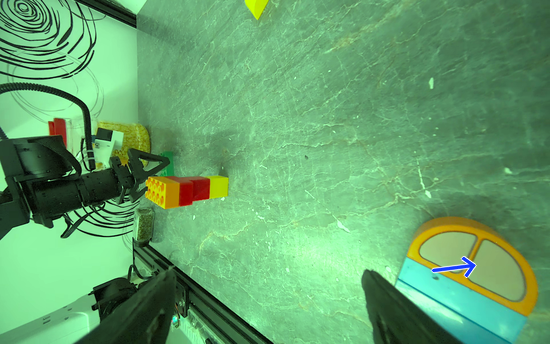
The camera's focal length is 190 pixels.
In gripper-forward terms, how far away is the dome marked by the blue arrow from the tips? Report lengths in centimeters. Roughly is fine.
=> 3 centimetres
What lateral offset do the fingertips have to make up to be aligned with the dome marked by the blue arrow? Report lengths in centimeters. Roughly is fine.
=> right: 14 centimetres
